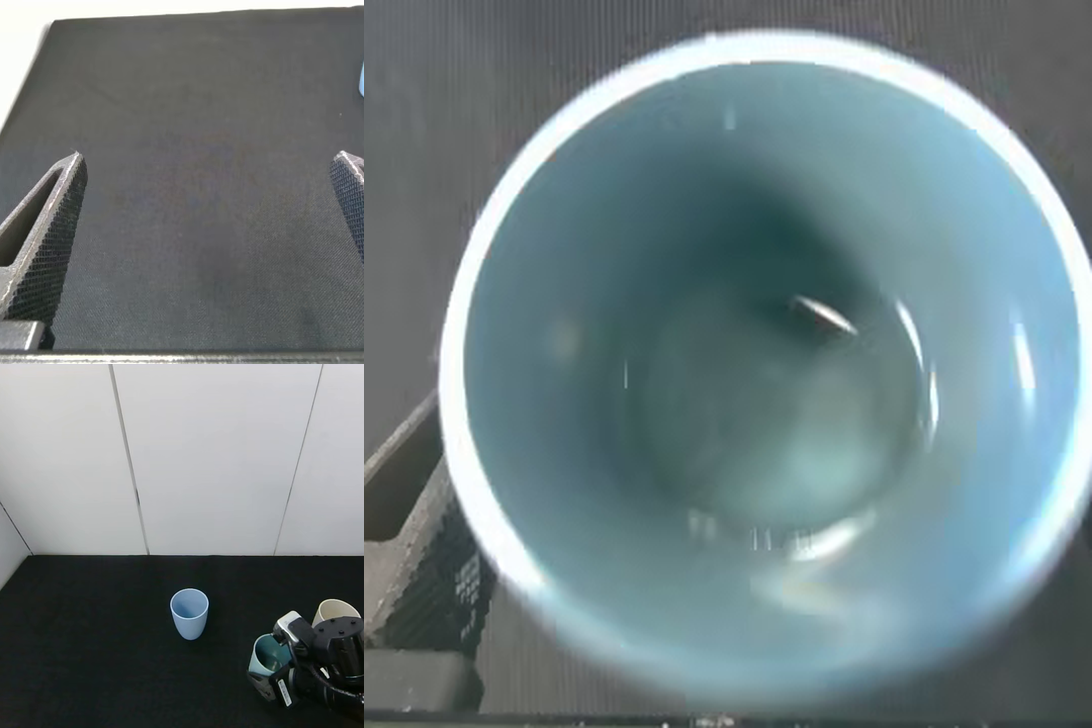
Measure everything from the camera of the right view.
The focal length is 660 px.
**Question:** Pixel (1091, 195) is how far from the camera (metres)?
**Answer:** About 0.168 metres.

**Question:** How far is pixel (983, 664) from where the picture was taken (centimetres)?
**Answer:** Close to 16.0 centimetres.

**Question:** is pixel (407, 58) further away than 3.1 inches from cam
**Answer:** Yes.

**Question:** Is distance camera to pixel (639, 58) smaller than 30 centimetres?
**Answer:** Yes.

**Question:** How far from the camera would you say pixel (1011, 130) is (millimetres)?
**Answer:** Close to 170 millimetres.

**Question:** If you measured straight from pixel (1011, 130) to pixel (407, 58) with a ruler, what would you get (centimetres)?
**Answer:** My estimate is 16.6 centimetres.

